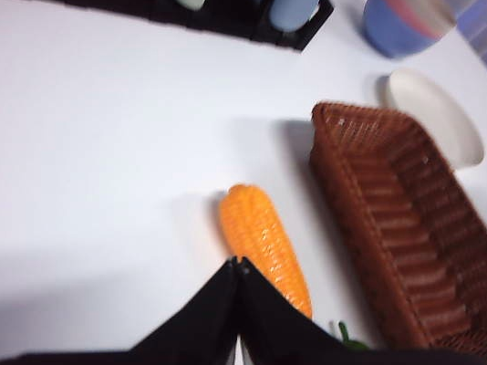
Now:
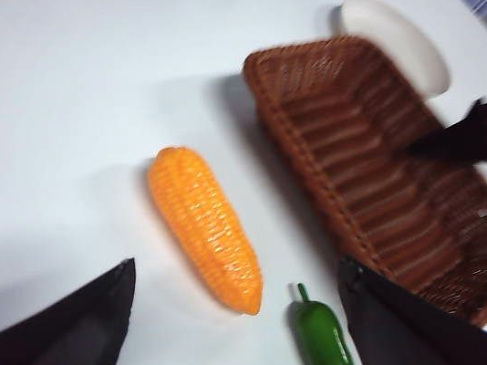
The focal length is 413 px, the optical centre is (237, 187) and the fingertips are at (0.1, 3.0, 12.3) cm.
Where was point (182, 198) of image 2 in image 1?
[251, 230]
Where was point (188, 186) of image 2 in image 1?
[257, 220]
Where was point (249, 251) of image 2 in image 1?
[303, 284]
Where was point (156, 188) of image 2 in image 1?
[227, 218]
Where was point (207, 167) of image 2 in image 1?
[272, 205]
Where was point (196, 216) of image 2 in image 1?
[262, 247]
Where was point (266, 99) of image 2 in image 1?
[331, 144]
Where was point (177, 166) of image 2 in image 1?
[249, 201]
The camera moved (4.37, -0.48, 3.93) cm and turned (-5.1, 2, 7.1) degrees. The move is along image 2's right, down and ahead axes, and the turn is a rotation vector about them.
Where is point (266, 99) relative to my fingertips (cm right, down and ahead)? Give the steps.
Match in image 1: (331, 144)
Lens distortion: small
With the camera's turn undone = (331, 144) rotated by (5.1, -2, -7.1) degrees = (309, 96)
Parallax in x = 309 - 266 = 43 px
Pixels from centre = 309 - 237 = 72 px
Depth = (focal length * move right - pixels from centre * move ahead) / parallax = (413 * 4.37 - 72 * 3.93) / 43 = (1804.81 - 282.96) / 43 = 1521.85 / 43 = 35.4 cm
Right of the camera = (x - centre x) * depth / focal length = (266 - 237) * 35.4 / 413 = 2.5 cm
Down from the camera = (y - centre y) * depth / focal length = (99 - 187) * 35.4 / 413 = -7.5 cm
Offset = (right, down, depth) - fingertips = (2.5, -7.5, 35.4) - (0.1, 3.0, 12.3) = (2.4, -10.5, 23.1) cm
Between the fingers? no
